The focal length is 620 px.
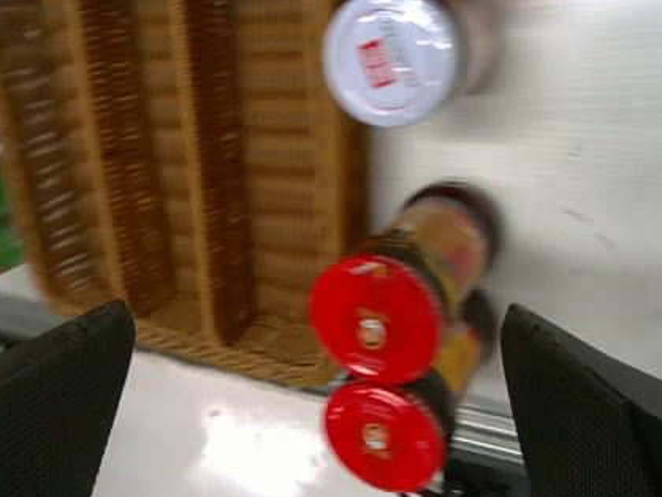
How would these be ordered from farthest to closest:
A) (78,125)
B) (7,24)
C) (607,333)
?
(78,125) > (7,24) > (607,333)

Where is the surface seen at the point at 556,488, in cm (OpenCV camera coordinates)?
(4.0, 4.3, 10.9)

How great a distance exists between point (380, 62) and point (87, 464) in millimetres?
213

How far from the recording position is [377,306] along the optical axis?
28.1 cm

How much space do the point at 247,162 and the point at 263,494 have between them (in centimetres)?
33.2

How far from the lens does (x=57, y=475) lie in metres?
0.113

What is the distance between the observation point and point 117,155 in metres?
0.444

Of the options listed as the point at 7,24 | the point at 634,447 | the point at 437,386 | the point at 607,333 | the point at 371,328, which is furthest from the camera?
the point at 7,24

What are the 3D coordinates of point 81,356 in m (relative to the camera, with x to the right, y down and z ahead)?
(-0.049, 0.021, 0.123)

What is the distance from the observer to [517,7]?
0.331 metres

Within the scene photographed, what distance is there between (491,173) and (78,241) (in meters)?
0.360

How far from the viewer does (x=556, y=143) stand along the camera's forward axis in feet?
1.142

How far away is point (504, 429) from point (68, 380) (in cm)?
38.7

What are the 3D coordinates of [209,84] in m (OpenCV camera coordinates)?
(-0.076, -0.103, 0.389)

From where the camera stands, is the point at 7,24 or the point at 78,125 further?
the point at 78,125

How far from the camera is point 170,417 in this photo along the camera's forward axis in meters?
0.611

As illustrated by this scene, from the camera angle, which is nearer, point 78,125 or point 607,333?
point 607,333

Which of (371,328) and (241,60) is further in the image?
(241,60)

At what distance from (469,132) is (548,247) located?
0.085 m

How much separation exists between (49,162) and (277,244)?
205 mm

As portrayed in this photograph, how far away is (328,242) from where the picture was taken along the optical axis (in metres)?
0.372

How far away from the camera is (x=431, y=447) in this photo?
0.298 metres

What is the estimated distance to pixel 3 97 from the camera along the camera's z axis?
462mm
